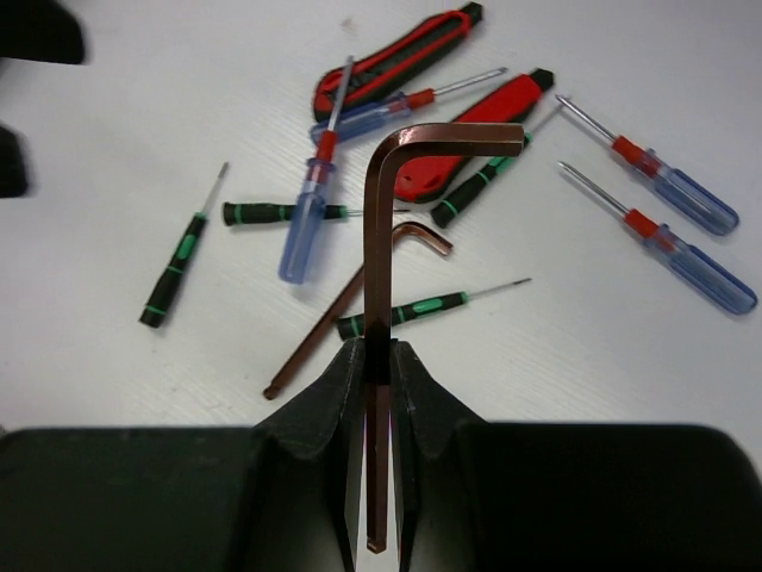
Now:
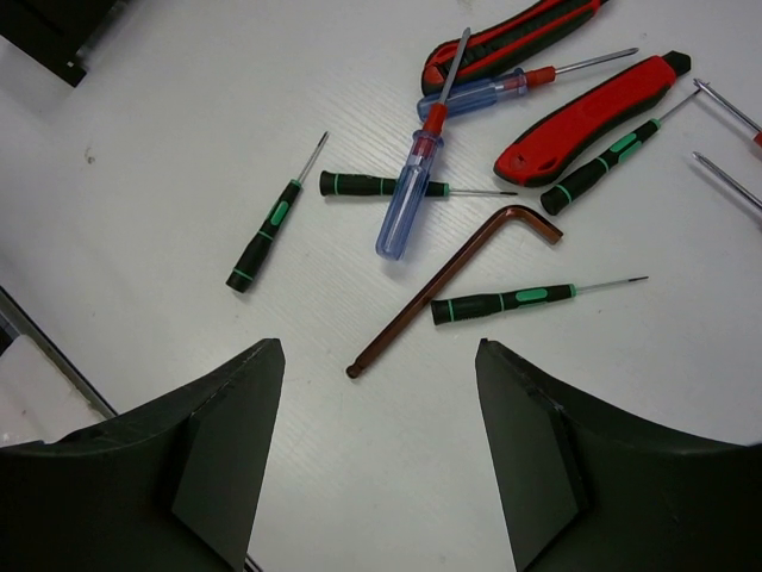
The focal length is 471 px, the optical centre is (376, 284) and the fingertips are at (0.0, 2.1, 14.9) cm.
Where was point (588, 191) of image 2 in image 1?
[472, 203]
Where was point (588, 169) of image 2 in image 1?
[470, 183]
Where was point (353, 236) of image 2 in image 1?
[260, 262]
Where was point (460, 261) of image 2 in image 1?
[361, 278]
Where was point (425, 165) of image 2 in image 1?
[320, 190]
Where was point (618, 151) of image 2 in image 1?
[496, 165]
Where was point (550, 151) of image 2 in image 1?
[433, 170]
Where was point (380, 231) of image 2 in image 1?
[282, 258]
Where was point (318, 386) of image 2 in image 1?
[238, 411]
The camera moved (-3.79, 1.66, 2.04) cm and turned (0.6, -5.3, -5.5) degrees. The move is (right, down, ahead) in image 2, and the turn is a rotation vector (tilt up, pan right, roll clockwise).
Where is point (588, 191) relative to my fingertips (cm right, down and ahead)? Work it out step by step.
Same point in image 1: (472, 203)
Lens distortion: small
With the camera's turn undone = (472, 203) rotated by (-0.6, 5.3, 5.5) degrees = (525, 218)
Shift in x = 525 - 588 = -63 px
Pixels from centre = 525 - 376 = 149 px
Depth = (focal length * move right - pixels from centre * move ahead) / shift = (471 * (-3.79) - 149 * 2.04) / (-63) = (-1785.09 - 303.96) / (-63) = -2089.05 / (-63) = 33.2 cm
Right of the camera: about 15.1 cm
Down from the camera: about -6.6 cm
Offset = (right, down, depth) - fingertips = (15.1, -6.6, 33.2) - (0.0, 2.1, 14.9) = (15.1, -8.7, 18.3) cm
Between the fingers? no
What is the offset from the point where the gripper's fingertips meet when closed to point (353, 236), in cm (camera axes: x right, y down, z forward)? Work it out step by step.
Same point in image 1: (260, 262)
Lens distortion: small
With the camera's turn undone = (260, 262) rotated by (-0.6, 5.3, 5.5) degrees = (308, 259)
Shift in x = 308 - 353 = -45 px
Pixels from centre = 308 - 376 = -68 px
Depth = (focal length * move right - pixels from centre * move ahead) / shift = (471 * (-3.79) - (-68) * 2.04) / (-45) = (-1785.09 - (-138.72)) / (-45) = -1646.37 / (-45) = 36.6 cm
Right of the camera = (x - centre x) * depth / focal length = (353 - 376) * 36.6 / 471 = -1.8 cm
Down from the camera = (y - centre y) * depth / focal length = (236 - 284) * 36.6 / 471 = -3.7 cm
Offset = (right, down, depth) - fingertips = (-1.8, -3.7, 36.6) - (0.0, 2.1, 14.9) = (-1.8, -5.8, 21.7) cm
Between the fingers? no
